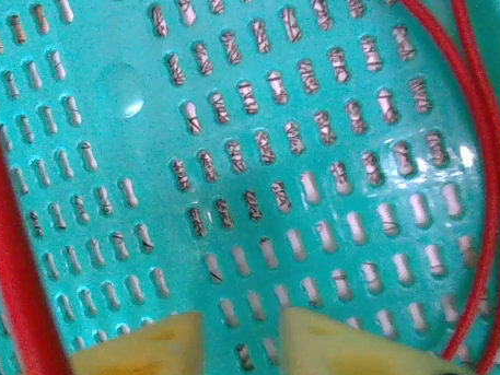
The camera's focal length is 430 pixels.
jaw tips to the teal basket at <236, 133> forward along the gripper's pointing direction ... 50 mm
in-hand camera vertical offset from the gripper's centerline to the teal basket at <236, 133> ... up: 28 mm
